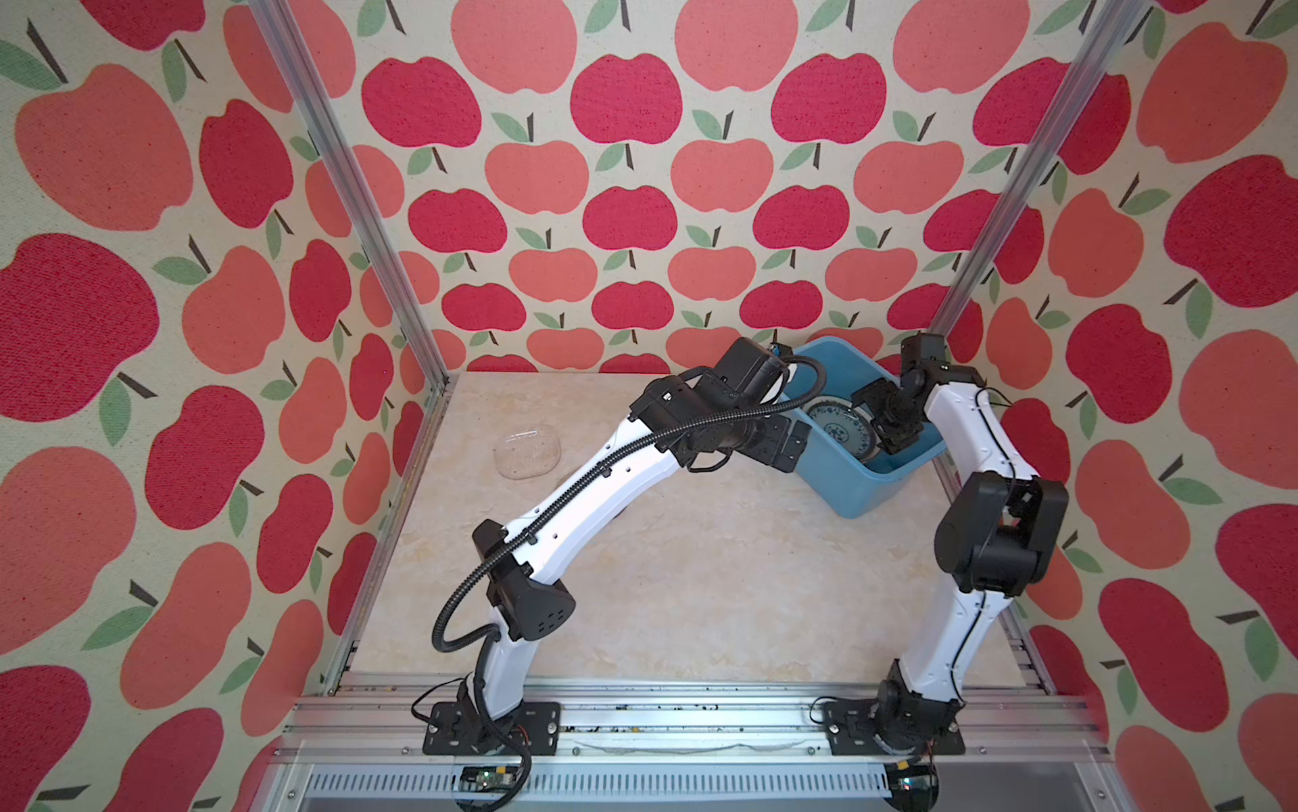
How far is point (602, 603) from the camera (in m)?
0.888
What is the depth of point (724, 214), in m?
0.972
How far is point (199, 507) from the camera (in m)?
0.607
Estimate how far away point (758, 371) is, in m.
0.523
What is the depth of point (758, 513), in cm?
100.0
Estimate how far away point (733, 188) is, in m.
0.932
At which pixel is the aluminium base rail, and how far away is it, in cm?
(763, 741), 74.6 cm
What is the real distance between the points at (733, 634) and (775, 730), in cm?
14.9
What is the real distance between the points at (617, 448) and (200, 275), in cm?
57.2
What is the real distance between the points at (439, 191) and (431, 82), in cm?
17.4
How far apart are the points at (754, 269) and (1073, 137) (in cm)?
55.0
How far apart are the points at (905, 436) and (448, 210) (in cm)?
93.9
